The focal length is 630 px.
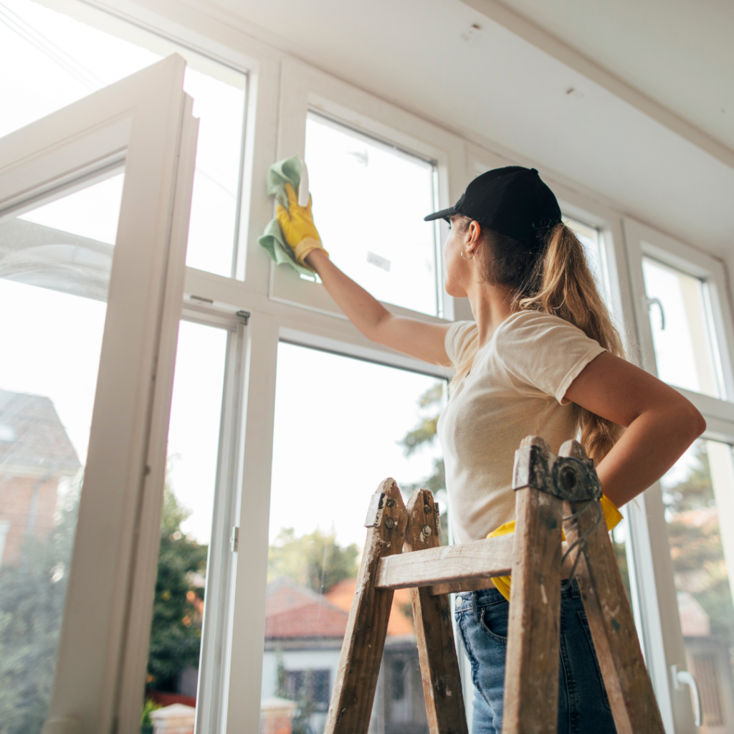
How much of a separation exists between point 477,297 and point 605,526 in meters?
0.58

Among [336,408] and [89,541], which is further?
[336,408]

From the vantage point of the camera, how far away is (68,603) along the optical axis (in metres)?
0.68

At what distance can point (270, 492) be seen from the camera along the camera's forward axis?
132 centimetres

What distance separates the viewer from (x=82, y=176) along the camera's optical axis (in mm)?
925

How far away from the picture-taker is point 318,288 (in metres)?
1.52

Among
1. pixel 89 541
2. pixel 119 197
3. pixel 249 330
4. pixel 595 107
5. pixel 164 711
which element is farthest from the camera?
pixel 595 107

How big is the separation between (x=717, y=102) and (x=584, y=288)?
1.54 m

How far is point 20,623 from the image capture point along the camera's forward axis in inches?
27.0

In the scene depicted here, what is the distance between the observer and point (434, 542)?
0.99 metres

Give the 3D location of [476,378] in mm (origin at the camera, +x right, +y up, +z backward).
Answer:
(176, -19, -1014)

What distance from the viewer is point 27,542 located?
72 cm

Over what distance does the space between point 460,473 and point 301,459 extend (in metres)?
0.54

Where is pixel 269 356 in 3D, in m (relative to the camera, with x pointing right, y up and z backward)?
(-0.22, 0.02, -1.40)

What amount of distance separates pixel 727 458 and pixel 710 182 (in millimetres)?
1083

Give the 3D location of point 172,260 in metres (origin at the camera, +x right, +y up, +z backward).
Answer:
(-0.26, 0.14, -0.83)

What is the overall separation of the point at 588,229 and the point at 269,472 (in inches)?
65.8

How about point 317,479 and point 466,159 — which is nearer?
point 317,479

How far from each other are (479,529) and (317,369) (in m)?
0.71

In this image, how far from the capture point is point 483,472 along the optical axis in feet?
3.20

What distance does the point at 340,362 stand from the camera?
5.26ft

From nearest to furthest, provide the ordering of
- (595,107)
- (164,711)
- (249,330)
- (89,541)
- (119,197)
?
(89,541), (119,197), (164,711), (249,330), (595,107)

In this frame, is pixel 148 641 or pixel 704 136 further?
pixel 704 136
